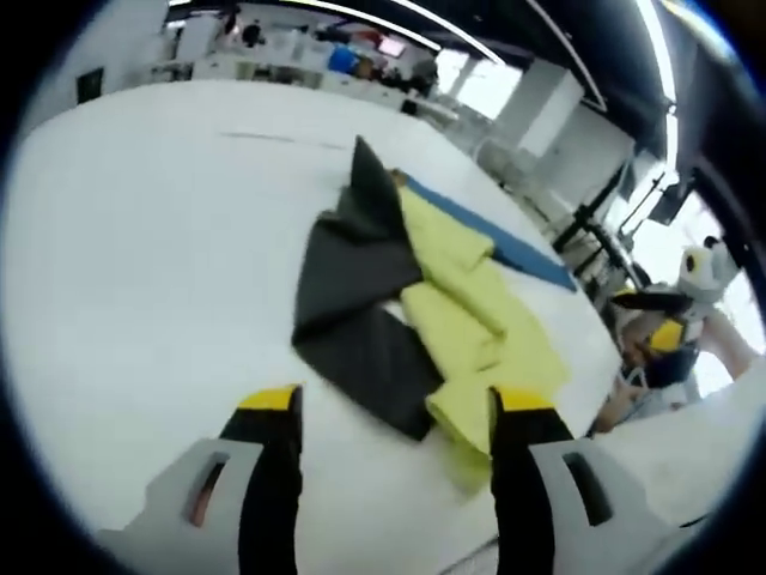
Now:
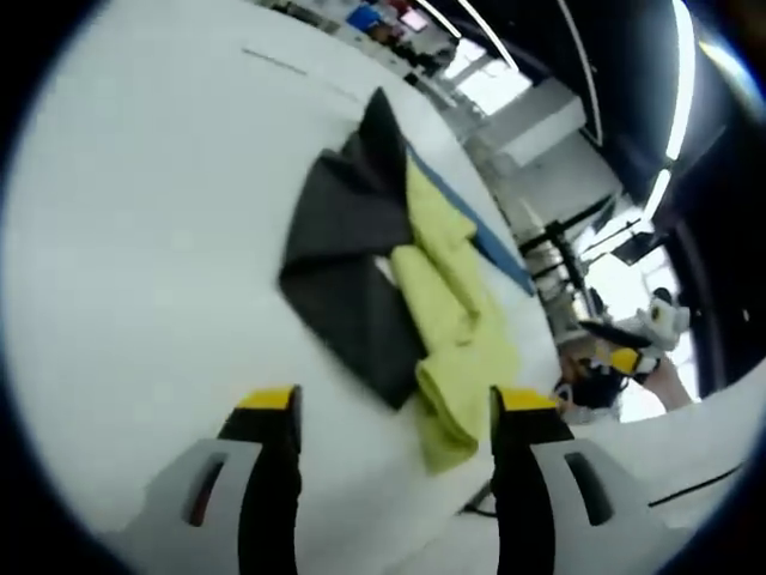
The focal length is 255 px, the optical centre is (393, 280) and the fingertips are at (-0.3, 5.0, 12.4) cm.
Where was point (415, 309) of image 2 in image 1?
[430, 343]
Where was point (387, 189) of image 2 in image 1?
[387, 233]
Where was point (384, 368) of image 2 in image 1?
[401, 407]
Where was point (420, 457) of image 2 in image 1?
[446, 484]
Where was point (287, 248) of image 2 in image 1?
[298, 313]
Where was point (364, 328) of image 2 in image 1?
[377, 373]
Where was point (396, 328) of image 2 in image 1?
[412, 367]
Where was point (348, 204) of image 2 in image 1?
[351, 258]
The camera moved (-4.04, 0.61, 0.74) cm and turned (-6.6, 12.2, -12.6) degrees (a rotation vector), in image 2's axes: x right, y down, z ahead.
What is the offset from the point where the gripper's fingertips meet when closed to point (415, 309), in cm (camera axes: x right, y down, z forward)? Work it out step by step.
Match in image 1: (430, 343)
Lens distortion: small
Without the rotation = (430, 343) rotated by (6.6, -12.2, 12.6) degrees = (364, 313)
Shift in x = 364 - 415 = -51 px
Pixels from centre = 364 - 393 = -29 px
Depth = (focal length * move right - pixels from centre * move ahead) / shift = (255 * (-4.04) - (-29) * 0.74) / (-51) = (-1030.2 - (-21.46)) / (-51) = -1008.74 / (-51) = 19.8 cm
Right of the camera = (x - centre x) * depth / focal length = (415 - 393) * 19.8 / 255 = 1.7 cm
Down from the camera = (y - centre y) * depth / focal length = (309 - 280) * 19.8 / 255 = 2.3 cm
From the fingertips = (right, down, depth) - fingertips = (1.7, 2.3, 19.8) - (-0.3, 5.0, 12.4) = (2.0, -2.7, 7.4) cm
Between the fingers? no
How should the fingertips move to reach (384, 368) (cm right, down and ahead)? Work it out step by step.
Match in image 1: (401, 407)
Lens distortion: small
Without the rotation = (401, 407) rotated by (6.6, -12.2, 12.6) degrees = (323, 368)
Shift in x = 323 - 384 = -61 px
Pixels from centre = 323 - 393 = -70 px
Depth = (focal length * move right - pixels from centre * move ahead) / shift = (255 * (-4.04) - (-70) * 0.74) / (-61) = (-1030.2 - (-51.8)) / (-61) = -978.4 / (-61) = 16.0 cm
Right of the camera ≈ -0.6 cm
Down from the camera ≈ 5.7 cm
From the fingertips = (right, down, depth) - fingertips = (-0.6, 5.7, 16.0) - (-0.3, 5.0, 12.4) = (-0.3, 0.7, 3.6) cm
Between the fingers? no
